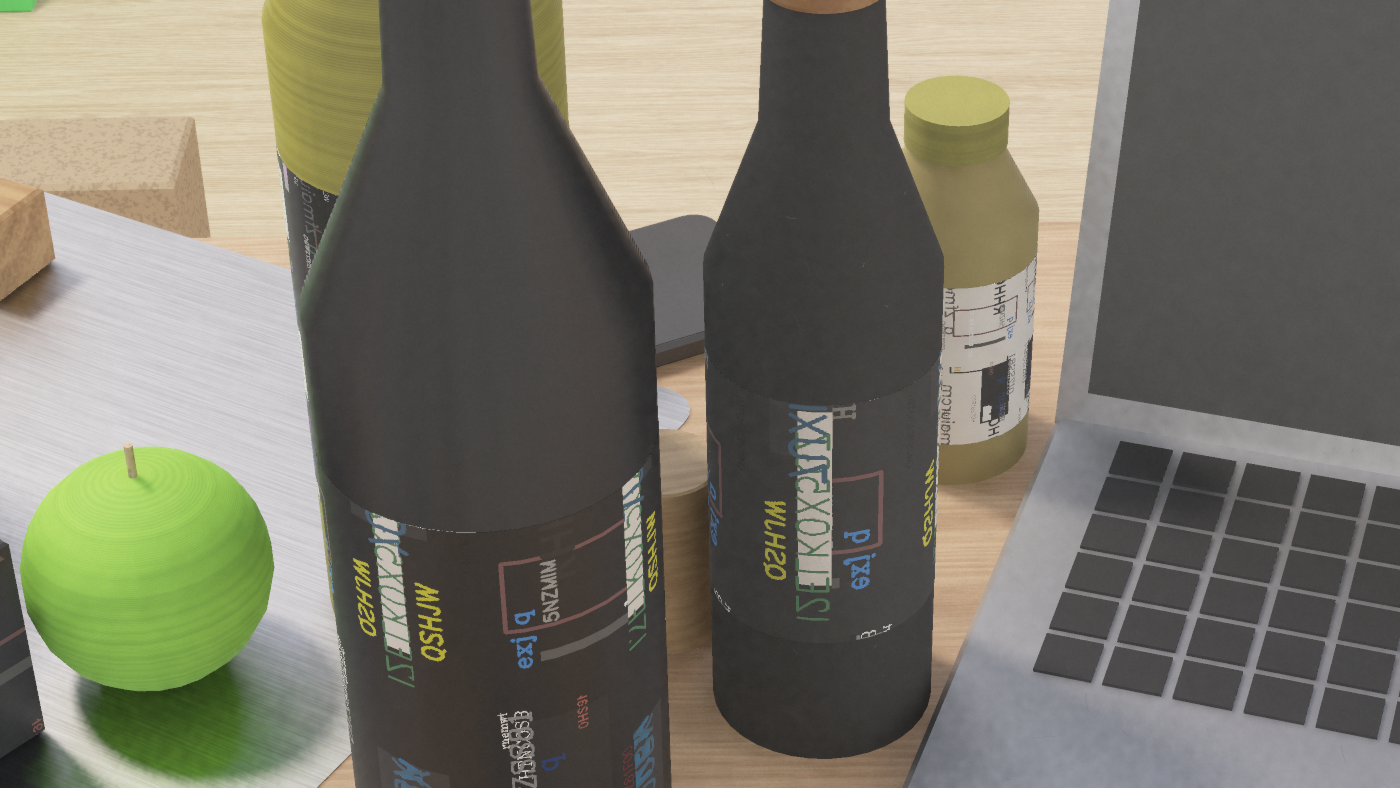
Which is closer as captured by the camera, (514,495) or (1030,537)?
(514,495)

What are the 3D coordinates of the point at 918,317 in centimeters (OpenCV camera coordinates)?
(5.3, -1.9, 70.6)

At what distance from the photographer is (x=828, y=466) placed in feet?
2.358

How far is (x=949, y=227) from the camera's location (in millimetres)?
826

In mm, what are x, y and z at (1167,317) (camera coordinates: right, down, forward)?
(139, -23, 863)

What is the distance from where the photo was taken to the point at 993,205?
2.716 feet

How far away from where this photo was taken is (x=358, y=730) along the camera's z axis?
0.668 metres

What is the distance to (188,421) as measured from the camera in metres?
0.909

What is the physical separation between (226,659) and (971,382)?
0.758 feet

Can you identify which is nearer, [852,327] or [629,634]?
[629,634]

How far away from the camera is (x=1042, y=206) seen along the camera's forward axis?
2613 mm

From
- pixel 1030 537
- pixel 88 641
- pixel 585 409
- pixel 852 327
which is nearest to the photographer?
pixel 585 409

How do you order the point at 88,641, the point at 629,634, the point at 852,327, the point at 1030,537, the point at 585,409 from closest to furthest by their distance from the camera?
the point at 585,409 → the point at 629,634 → the point at 852,327 → the point at 88,641 → the point at 1030,537

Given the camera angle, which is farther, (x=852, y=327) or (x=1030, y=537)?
(x=1030, y=537)

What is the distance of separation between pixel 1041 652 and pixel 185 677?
0.232m

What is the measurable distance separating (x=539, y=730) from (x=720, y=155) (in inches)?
81.85

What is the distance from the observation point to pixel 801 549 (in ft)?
2.409

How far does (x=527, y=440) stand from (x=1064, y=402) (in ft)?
1.034

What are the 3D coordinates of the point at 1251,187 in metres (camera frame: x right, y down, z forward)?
(0.161, -0.060, 0.846)

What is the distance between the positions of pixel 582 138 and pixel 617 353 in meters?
2.144

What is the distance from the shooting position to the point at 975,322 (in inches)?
33.11

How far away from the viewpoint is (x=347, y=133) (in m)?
0.714

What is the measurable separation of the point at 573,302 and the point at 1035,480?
291 millimetres
